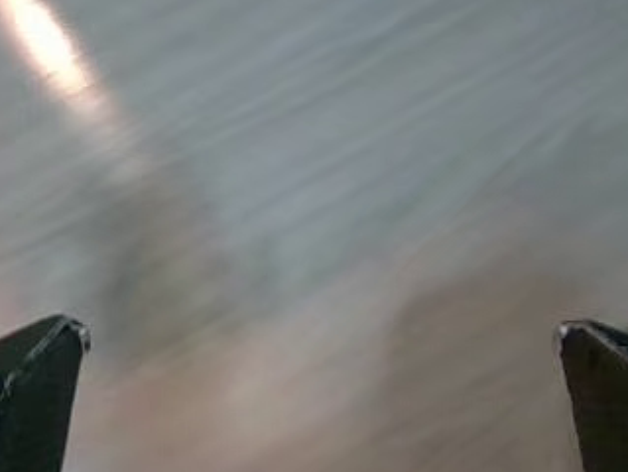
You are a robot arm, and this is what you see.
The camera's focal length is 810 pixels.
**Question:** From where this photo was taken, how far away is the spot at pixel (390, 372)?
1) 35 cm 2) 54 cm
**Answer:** 2) 54 cm

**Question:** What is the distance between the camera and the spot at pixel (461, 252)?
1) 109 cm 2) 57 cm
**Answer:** 2) 57 cm

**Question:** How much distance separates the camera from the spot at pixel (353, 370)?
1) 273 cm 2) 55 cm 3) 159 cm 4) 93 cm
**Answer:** 2) 55 cm

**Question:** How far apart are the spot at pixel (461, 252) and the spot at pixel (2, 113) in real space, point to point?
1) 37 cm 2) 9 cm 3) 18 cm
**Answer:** 1) 37 cm

